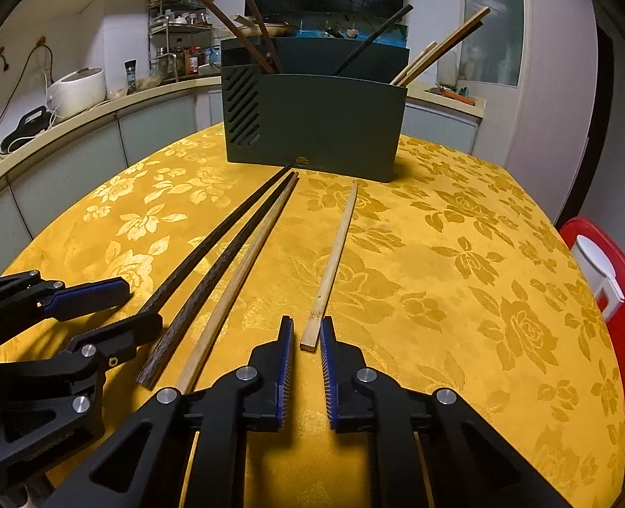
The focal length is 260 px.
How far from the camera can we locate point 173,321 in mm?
121

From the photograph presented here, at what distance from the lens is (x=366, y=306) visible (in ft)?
0.482

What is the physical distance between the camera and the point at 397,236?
0.666 feet

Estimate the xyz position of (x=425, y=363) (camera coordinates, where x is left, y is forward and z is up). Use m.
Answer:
(-0.060, 0.118, -0.057)

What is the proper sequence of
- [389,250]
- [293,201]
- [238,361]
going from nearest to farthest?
[238,361] → [389,250] → [293,201]

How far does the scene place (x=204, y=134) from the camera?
0.432 metres

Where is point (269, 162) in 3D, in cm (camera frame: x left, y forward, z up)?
(5.2, 30.0, 11.3)

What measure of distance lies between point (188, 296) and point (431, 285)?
0.157m

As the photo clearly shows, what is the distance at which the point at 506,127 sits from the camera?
548 millimetres

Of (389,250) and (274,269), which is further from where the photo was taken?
(389,250)

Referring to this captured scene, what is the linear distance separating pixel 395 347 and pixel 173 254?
0.525ft

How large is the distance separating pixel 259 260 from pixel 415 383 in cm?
12.2

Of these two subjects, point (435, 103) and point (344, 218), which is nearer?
point (344, 218)

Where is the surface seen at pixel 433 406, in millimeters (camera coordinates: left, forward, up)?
(-38, 63, -46)

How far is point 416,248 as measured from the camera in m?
0.192

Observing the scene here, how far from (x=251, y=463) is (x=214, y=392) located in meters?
0.045

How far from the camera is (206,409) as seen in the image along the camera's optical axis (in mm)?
60

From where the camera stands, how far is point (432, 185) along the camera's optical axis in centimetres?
29.5

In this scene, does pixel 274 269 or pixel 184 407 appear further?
pixel 274 269

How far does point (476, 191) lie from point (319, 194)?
0.233 meters

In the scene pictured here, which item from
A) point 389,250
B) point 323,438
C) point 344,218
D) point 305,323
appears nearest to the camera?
point 323,438

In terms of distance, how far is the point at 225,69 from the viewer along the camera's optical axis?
0.230 meters

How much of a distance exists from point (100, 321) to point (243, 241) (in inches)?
4.64
